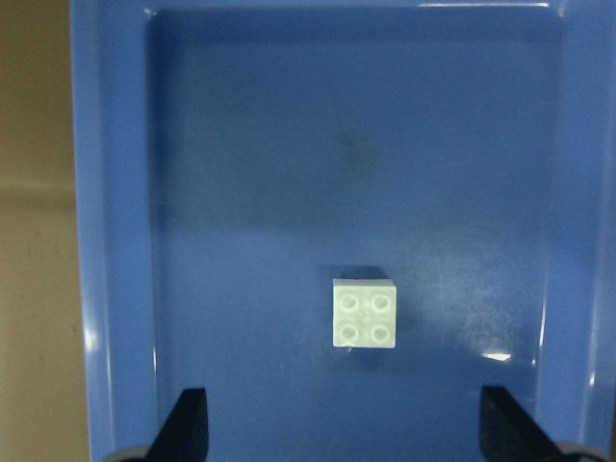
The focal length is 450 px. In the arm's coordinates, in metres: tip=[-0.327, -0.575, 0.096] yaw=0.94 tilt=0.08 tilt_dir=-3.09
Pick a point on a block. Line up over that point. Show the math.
Block: pixel (364, 302)
Where the gripper would land: (342, 330)
Gap right in the picture ≈ 0.012 m
Gap up in the picture ≈ 0.015 m
Picture right, in the arm's axes = (cos(yaw), sin(yaw)) = (cos(0.94), sin(0.94)) = (0.590, 0.808)
Picture up, in the arm's axes = (-sin(yaw), cos(yaw)) = (-0.808, 0.590)
Move = gap right * picture right + gap up * picture up = 0.012 * (0.590, 0.808) + 0.015 * (-0.808, 0.590) = (-0.005, 0.019) m
New position = tip + move = (-0.327, -0.575) + (-0.005, 0.019) = (-0.332, -0.556) m
Length of the move = sqrt((-0.005)^2 + 0.019^2) = 0.01965 m
Lined up before moving (within 0.02 m)? 0.01965 < 0.02, so yes
